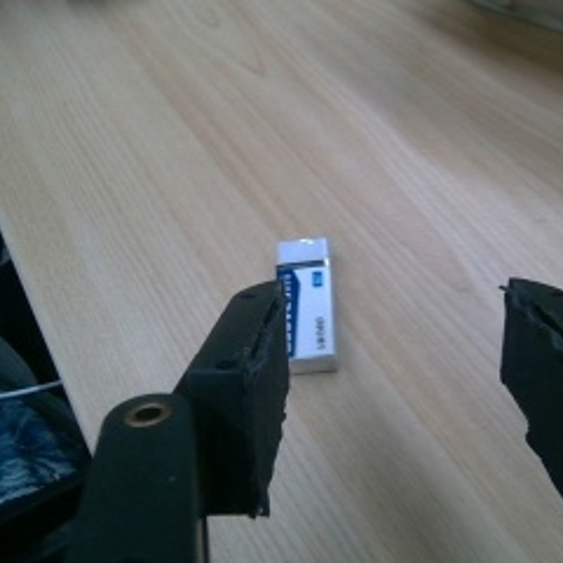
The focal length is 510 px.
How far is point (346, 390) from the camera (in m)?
0.15
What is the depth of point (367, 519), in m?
0.13
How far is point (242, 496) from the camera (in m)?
0.07
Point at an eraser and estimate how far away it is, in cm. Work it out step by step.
Pixel: (310, 306)
Edges: (302, 240), (311, 372)
Apparent size = sqrt((311 - 302)^2 + (372 - 240)^2) = 132 px
Actual size ≈ 4.4 cm
Depth = focal length * actual size / apparent size = 510 * 4.4 / 132 = 17.0 cm
